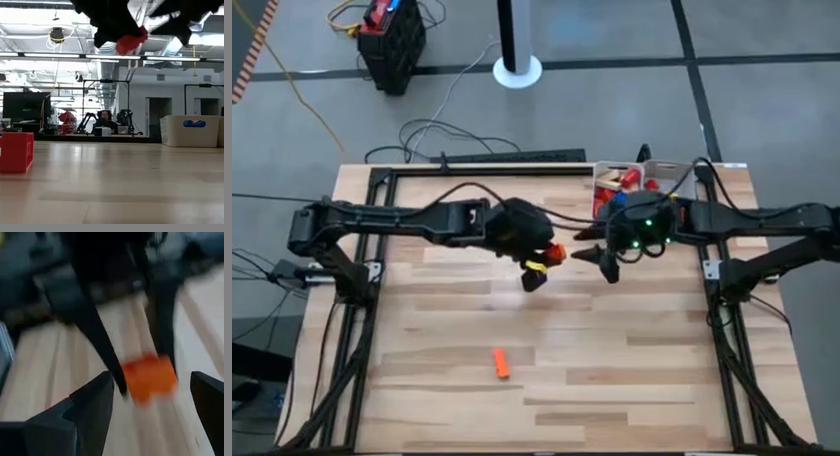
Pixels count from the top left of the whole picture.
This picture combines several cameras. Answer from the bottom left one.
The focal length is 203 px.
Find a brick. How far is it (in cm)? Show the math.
Position in the image: (148, 376)
Endpoints: (128, 385), (172, 368)
Size in pixels = sqrt((172 - 128)^2 + (385 - 368)^2) = 47 px
Real size ≈ 3.2 cm
Distance from the camera = focal length * real size / size in pixels = 203 * 3.2 / 47 = 13.8 cm
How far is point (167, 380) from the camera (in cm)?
13.6
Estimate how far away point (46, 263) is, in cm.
12.1
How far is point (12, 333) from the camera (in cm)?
59.0
